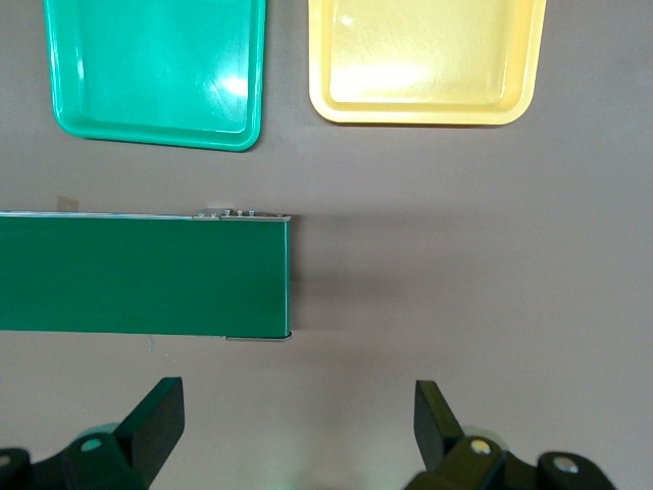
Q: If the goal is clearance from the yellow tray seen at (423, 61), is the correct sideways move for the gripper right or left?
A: left
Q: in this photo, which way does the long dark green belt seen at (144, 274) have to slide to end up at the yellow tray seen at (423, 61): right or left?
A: right
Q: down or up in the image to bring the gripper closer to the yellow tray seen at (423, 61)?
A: up
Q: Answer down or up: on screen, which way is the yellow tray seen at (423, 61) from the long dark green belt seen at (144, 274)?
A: up
